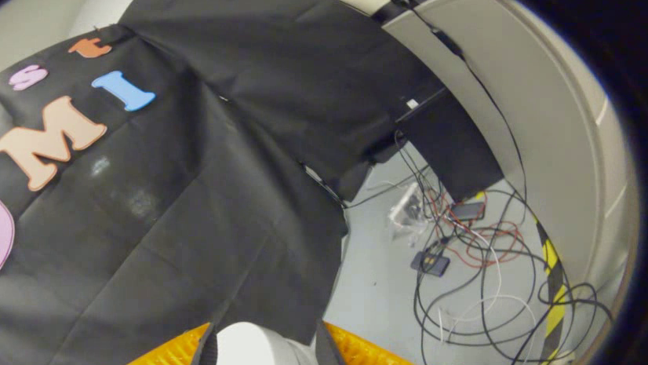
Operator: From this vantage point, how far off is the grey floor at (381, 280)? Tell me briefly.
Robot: 71.1 cm or so.
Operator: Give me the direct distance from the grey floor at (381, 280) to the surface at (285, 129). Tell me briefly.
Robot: 80.7 cm
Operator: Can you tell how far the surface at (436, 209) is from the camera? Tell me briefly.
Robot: Looks like 74.0 cm.
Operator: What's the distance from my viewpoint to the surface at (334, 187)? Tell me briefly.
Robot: Approximately 123.0 cm.
